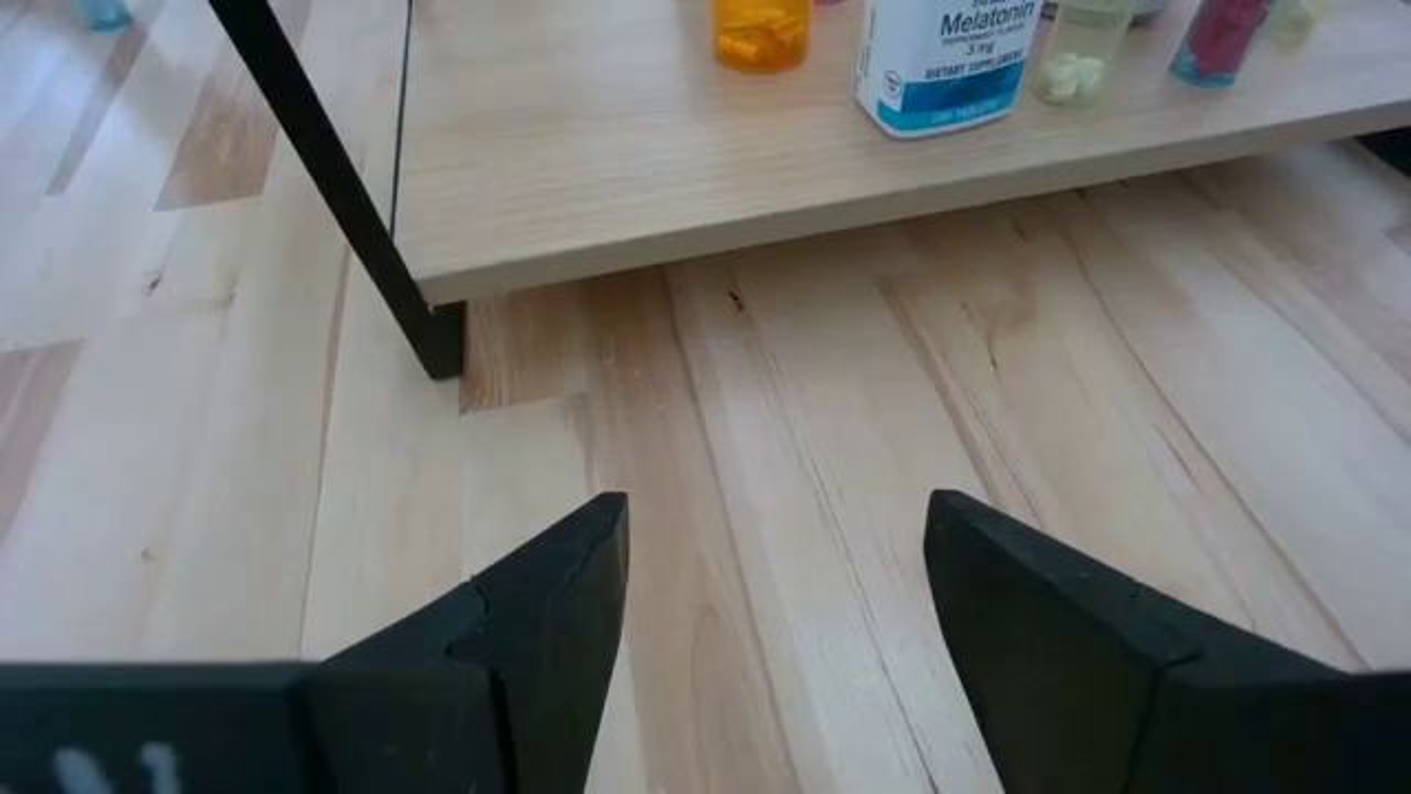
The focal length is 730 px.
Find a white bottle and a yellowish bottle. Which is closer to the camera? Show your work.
White bottle: at (942, 56), depth ≈ 21.9 cm
Yellowish bottle: at (761, 43), depth ≈ 27.1 cm
Depths: 21.9 < 27.1
Closer to the camera: white bottle
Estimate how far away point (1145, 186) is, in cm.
30.0
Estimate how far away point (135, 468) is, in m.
0.232
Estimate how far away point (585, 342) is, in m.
0.259
